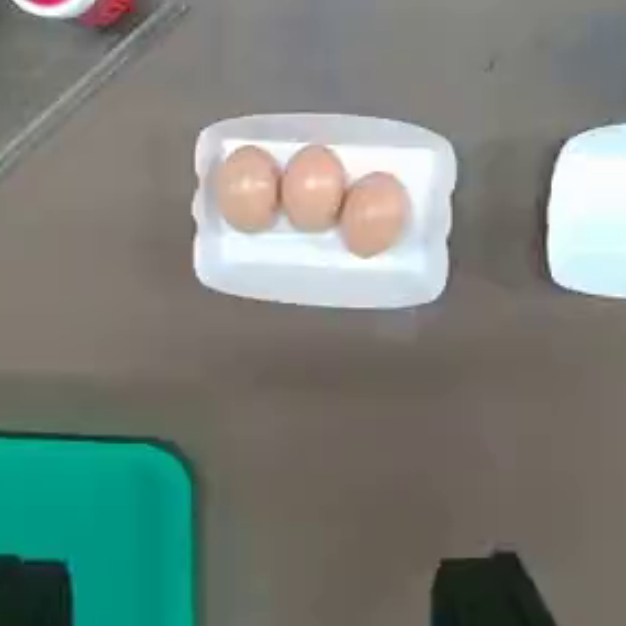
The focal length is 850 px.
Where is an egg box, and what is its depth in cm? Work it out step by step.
Location: (288, 266)
Edges: (194, 201), (451, 218)
Size in the image = √((451 − 194)² + (218 − 201)²) = 258 px
True size ≈ 17.4 cm
Distance = focal length × true size / size in the image = 850 × 17.4 / 258 = 57.3 cm
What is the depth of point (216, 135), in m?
0.562
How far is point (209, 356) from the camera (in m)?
0.625
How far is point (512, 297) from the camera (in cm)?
60.5
